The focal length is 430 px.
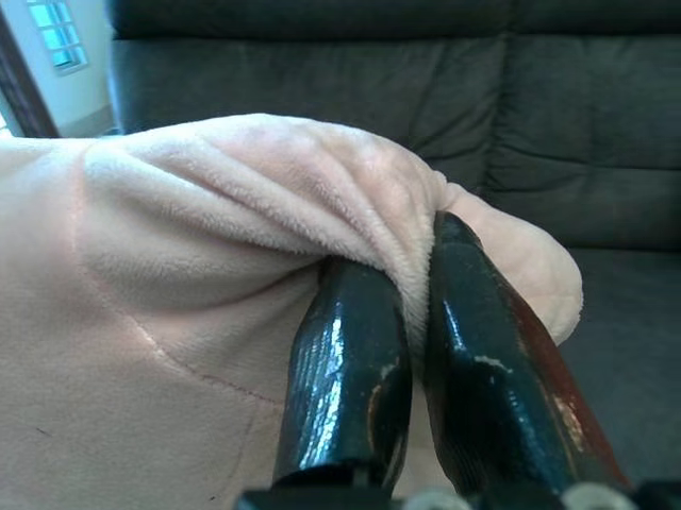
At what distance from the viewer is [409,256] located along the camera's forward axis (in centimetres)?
7.1

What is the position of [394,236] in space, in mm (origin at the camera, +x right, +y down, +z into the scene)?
(9, -2, 72)

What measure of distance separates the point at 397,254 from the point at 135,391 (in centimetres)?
6.3

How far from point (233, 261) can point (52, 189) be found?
0.049m

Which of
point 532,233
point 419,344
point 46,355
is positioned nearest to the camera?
point 419,344

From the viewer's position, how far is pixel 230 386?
0.088 meters

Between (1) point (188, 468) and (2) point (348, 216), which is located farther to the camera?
(1) point (188, 468)

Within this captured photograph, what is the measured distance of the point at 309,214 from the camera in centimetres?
7.3

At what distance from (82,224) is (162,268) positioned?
22mm

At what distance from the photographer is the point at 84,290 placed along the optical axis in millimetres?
88

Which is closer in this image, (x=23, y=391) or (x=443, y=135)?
(x=23, y=391)

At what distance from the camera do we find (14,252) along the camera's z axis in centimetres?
9.2

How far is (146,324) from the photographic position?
8.7 centimetres

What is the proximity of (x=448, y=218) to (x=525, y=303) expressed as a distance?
0.027 meters

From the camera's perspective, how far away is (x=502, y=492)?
0.054 metres

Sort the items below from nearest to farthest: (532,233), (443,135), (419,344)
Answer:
(419,344) → (532,233) → (443,135)

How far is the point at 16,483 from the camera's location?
0.319 ft

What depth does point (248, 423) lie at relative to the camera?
9.0 cm

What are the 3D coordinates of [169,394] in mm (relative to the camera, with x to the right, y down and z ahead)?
(-35, 31, 88)

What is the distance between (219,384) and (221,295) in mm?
19

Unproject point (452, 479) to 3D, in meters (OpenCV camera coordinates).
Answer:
(0.018, 0.036, 0.065)

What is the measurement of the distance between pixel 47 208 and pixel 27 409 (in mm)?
44
